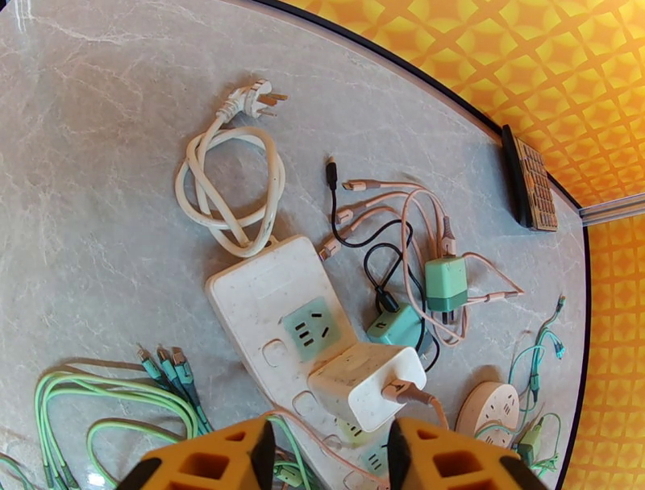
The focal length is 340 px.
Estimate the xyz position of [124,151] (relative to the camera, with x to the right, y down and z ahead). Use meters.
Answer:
(-0.148, -0.078, 0.206)

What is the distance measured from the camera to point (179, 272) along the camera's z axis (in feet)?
0.715

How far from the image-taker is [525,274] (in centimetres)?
42.5

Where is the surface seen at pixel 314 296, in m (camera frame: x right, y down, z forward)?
(-0.008, 0.026, 0.230)

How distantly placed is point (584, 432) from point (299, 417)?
0.765 m

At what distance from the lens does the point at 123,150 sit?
0.674 ft

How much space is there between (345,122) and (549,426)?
1.961 ft

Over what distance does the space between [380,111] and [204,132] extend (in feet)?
0.608

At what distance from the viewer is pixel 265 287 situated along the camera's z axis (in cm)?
21.5

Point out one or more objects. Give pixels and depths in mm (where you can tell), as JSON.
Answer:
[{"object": "white plug", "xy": [367, 383], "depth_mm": 177}, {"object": "desk", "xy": [96, 161], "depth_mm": 194}, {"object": "pink cable", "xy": [408, 393]}, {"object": "power strip", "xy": [266, 290], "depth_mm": 215}]

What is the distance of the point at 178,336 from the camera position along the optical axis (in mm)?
212

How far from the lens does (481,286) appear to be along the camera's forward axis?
1.204 feet

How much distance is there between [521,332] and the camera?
1.327ft

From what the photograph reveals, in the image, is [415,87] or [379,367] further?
[415,87]

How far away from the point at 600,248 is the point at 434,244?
63.5 centimetres

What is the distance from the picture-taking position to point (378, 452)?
0.780 ft

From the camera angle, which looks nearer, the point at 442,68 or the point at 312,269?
the point at 312,269

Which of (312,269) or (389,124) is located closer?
(312,269)
